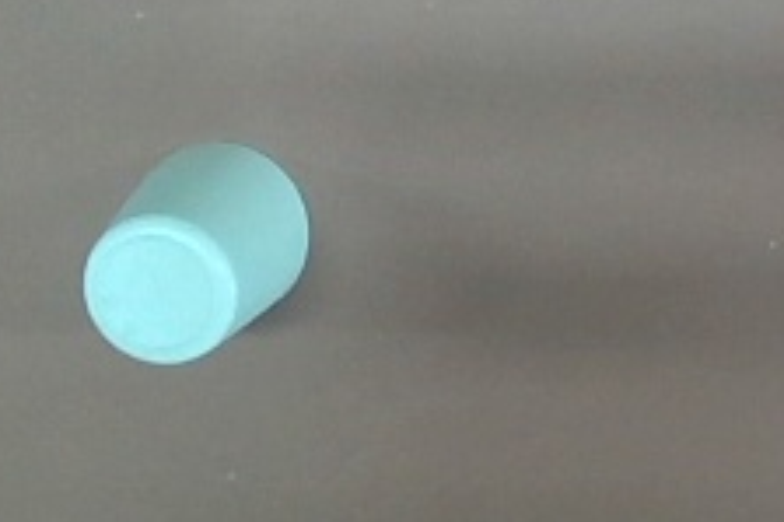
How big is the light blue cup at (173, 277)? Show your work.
Real size ≈ 9.9 cm
Edge pixels: (110, 341), (283, 168)
Apparent size = sqrt((283 - 110)^2 + (341 - 168)^2) = 245 px
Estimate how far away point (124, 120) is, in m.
0.559
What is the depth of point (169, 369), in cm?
58.2
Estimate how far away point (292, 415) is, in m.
0.586
